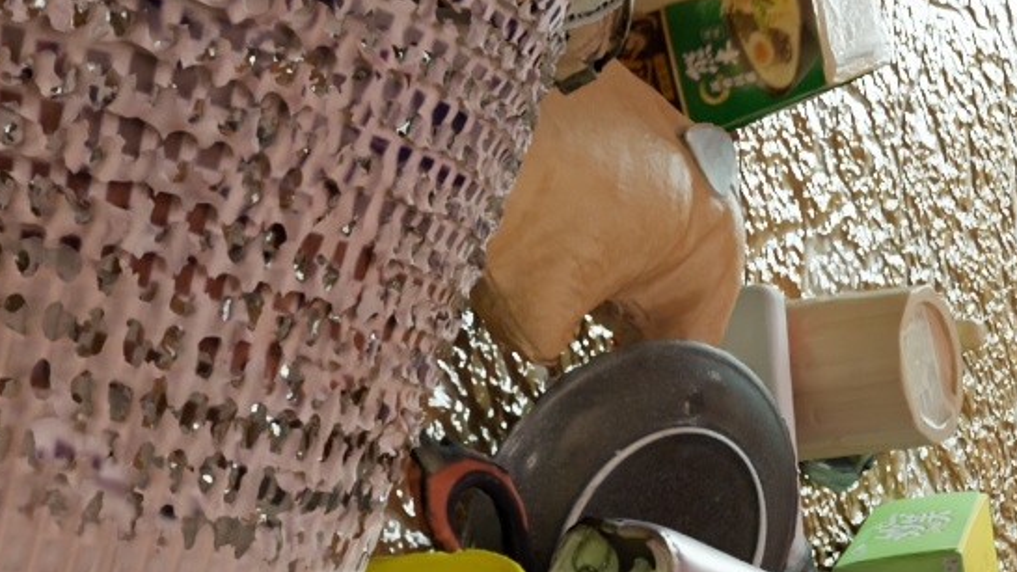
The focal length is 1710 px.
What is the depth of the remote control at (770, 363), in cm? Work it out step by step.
Opposite edges: (756, 284), (776, 571)
Actual size across the view ≈ 13.7 cm
Size in the image = sqrt((776 - 756)^2 + (571 - 284)^2) = 288 px
Distance = focal length * actual size / size in the image = 1710 * 13.7 / 288 = 81.3 cm
